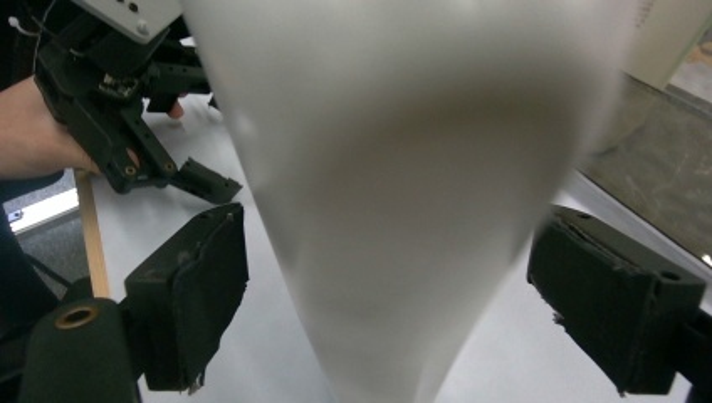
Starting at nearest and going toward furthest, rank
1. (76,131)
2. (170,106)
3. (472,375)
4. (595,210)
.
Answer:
(472,375) → (76,131) → (595,210) → (170,106)

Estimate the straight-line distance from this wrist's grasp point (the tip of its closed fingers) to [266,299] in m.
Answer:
0.130

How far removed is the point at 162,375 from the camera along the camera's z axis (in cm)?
6.6

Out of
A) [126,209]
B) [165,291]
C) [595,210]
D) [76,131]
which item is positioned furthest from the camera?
[126,209]

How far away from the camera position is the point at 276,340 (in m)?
0.200

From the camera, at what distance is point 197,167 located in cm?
23.5

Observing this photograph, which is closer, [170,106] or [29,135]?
[29,135]

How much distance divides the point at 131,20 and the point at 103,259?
0.496ft

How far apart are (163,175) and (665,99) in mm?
283

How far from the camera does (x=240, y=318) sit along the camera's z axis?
209 millimetres

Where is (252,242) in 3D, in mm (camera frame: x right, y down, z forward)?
(-68, 27, 241)

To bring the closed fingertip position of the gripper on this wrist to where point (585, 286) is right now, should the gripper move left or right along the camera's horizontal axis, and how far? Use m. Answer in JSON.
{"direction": "right", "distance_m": 0.039}

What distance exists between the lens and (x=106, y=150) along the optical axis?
21.0cm

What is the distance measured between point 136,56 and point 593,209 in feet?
0.995

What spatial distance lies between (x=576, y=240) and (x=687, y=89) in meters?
0.338

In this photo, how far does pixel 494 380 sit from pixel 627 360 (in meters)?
0.131

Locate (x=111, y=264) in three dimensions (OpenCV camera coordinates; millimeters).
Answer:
(-160, 42, 237)

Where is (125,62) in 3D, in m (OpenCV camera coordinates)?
(-0.137, -0.082, 0.216)

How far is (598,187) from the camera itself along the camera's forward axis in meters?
0.246

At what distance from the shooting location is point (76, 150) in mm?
232

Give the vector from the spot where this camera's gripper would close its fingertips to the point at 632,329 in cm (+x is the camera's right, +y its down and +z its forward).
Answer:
(4.0, 1.6, -4.8)

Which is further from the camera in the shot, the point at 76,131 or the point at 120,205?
the point at 120,205

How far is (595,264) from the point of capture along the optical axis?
0.072 meters

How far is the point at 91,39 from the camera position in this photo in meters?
0.202

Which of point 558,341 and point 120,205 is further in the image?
point 120,205

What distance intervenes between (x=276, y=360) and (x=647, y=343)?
0.559 ft

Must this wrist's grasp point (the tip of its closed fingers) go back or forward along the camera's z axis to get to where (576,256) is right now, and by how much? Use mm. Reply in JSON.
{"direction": "back", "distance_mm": 35}
